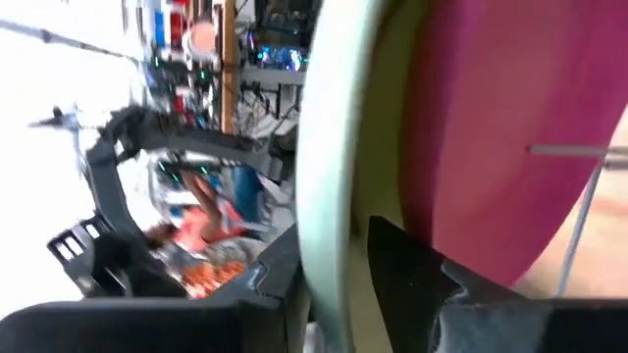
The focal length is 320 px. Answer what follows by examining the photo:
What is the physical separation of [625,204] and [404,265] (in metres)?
0.245

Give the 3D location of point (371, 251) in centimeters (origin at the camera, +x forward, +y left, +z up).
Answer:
(9.9, -1.8, -2.4)

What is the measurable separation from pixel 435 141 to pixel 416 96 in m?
0.016

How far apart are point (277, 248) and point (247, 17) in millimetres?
2611

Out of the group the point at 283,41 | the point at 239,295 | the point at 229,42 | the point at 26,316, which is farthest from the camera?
the point at 283,41

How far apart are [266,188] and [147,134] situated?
6.948 feet

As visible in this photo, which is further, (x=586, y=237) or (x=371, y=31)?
(x=586, y=237)

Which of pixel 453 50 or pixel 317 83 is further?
pixel 453 50

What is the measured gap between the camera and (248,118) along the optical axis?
2157 millimetres

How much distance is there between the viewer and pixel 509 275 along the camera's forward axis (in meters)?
0.168

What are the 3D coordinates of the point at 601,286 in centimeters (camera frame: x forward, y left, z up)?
(23.5, -21.5, -8.3)

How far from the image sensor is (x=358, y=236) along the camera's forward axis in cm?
10.0

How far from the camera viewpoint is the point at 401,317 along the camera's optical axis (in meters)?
0.077

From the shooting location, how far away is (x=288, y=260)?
0.237 feet

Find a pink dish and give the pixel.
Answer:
(491, 117)

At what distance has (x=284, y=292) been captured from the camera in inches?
2.30

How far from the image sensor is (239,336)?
0.035 meters

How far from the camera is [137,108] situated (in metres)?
0.540
